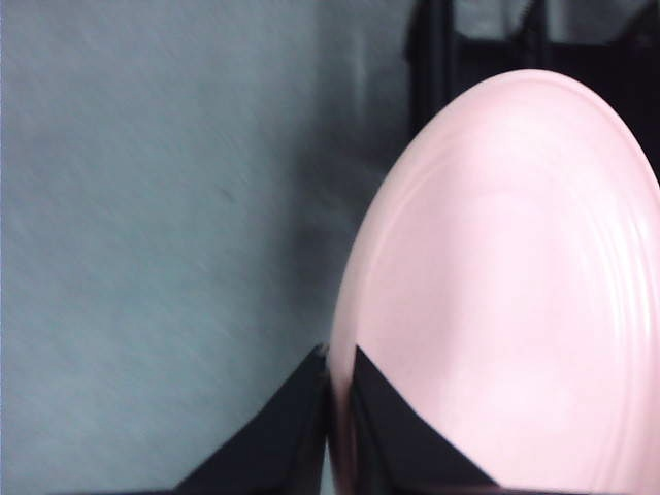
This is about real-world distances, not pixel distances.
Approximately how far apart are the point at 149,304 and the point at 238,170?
0.378ft

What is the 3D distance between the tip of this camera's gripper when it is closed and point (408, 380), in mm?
28

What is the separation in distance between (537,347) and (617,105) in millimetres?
277

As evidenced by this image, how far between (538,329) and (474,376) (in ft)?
0.116

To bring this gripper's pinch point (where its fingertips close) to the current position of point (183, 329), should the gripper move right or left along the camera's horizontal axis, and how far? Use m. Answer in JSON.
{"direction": "left", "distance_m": 0.108}

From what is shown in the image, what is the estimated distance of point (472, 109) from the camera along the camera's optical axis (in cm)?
15.2

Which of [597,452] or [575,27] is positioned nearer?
[597,452]

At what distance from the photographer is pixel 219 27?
0.370 metres

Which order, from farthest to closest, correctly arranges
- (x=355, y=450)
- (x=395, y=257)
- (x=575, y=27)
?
(x=575, y=27)
(x=395, y=257)
(x=355, y=450)

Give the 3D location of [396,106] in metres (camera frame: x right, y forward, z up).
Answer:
(0.046, 0.369, 0.111)

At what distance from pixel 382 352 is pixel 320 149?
0.251m

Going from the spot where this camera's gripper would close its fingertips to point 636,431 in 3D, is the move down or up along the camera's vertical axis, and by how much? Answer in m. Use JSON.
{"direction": "down", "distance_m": 0.048}

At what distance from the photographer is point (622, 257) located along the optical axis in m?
0.204

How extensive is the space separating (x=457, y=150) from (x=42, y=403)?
31.2 centimetres

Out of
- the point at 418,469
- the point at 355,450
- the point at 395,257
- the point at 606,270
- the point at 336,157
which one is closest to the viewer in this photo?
the point at 418,469

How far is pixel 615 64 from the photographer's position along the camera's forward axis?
36.2 centimetres

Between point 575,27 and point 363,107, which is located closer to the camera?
point 363,107

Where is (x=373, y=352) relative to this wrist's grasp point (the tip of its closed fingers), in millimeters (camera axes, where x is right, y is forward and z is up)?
(9, 6, 1)

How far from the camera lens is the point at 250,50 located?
1.209 feet

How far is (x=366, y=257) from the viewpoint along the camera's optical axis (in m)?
0.117

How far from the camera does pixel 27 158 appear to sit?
0.340 meters

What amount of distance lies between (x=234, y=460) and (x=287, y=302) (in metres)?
0.261

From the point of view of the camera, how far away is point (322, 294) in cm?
33.8

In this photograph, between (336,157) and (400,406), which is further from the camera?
(336,157)

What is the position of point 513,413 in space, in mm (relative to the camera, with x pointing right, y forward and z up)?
(62, 167, -59)

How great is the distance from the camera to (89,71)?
13.98 inches

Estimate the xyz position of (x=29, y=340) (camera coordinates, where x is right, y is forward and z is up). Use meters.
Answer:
(-0.208, 0.317, -0.063)
